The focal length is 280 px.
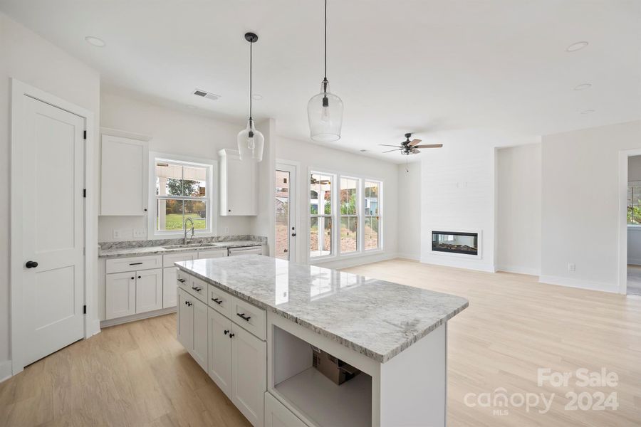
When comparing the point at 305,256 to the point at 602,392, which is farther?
the point at 305,256

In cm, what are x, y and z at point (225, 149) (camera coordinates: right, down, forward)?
(-154, -104, 451)

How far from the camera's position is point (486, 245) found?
6445mm

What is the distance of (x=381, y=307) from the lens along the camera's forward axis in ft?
4.72

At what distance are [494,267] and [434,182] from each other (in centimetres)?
247

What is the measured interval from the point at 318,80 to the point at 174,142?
241 centimetres

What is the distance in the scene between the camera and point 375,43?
2508 mm

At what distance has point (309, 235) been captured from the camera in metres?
5.89

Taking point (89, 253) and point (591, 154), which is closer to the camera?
point (89, 253)

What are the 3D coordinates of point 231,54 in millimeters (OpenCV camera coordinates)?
(-861, -1546, 2707)

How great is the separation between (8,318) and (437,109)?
5.19 meters

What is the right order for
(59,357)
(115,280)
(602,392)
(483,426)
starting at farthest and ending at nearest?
1. (115,280)
2. (59,357)
3. (602,392)
4. (483,426)

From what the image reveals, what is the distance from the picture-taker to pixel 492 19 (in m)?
2.19

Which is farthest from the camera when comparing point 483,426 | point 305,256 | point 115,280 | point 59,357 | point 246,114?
point 305,256

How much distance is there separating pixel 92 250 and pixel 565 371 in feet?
15.3

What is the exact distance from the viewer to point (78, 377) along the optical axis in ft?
7.41

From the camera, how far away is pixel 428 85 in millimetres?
3330

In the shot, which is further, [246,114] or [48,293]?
[246,114]

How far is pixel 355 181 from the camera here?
7176 millimetres

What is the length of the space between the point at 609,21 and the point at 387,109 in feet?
7.49

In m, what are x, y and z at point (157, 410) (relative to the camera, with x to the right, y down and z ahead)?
(-1.11, 1.35, 1.90)

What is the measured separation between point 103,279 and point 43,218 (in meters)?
0.97

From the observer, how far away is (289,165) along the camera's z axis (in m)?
5.57
